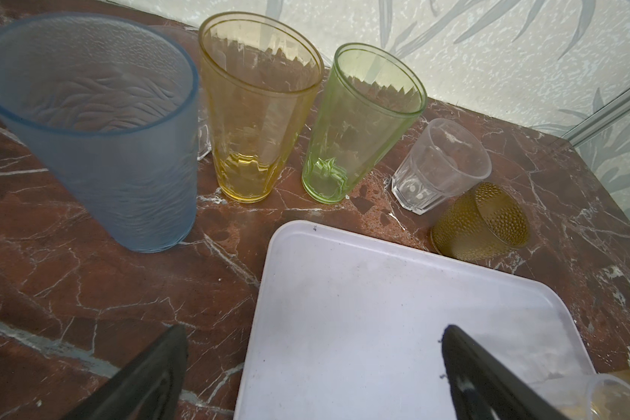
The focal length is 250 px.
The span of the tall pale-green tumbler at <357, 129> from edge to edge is seven centimetres.
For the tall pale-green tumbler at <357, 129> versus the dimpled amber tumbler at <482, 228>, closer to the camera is the tall pale-green tumbler.
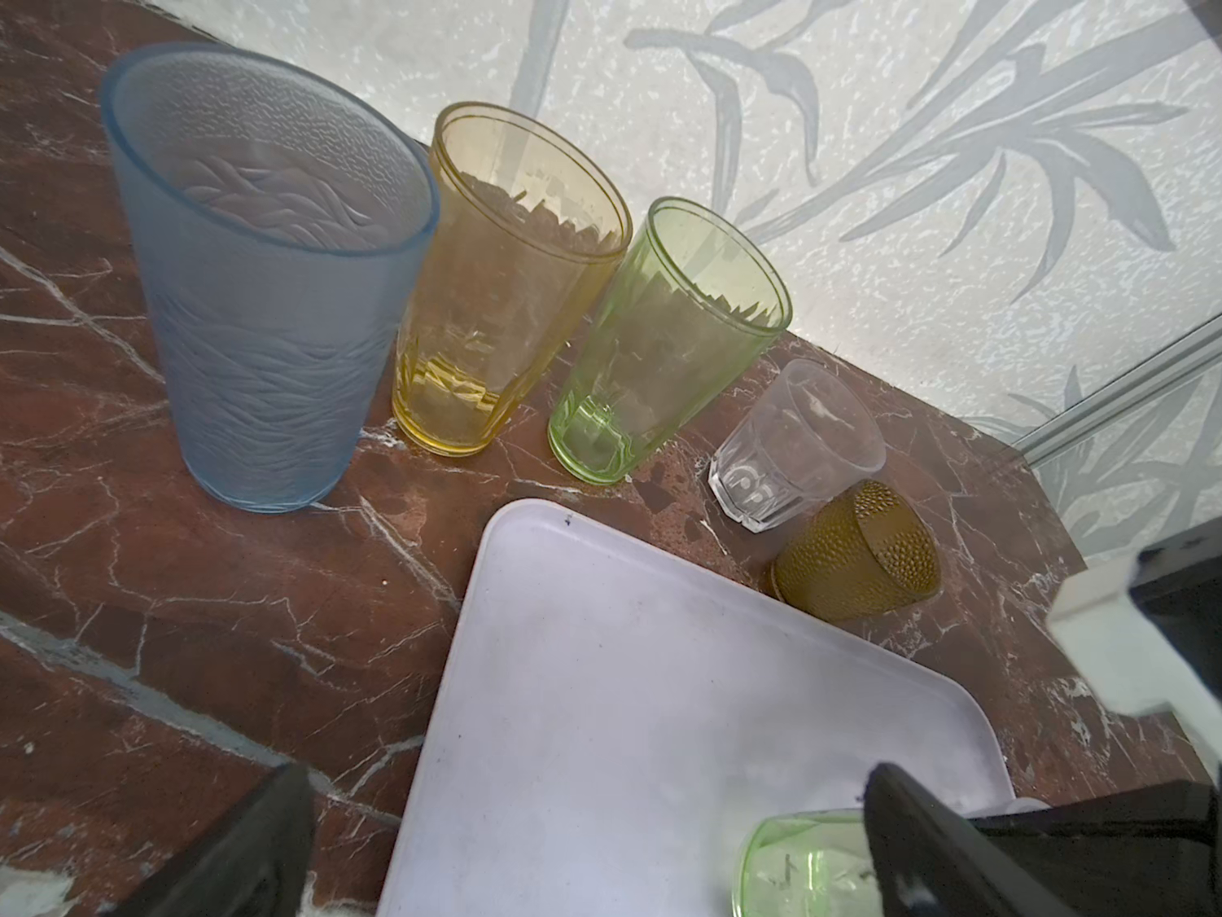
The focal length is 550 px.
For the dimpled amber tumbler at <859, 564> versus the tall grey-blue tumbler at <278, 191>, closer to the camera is the tall grey-blue tumbler.
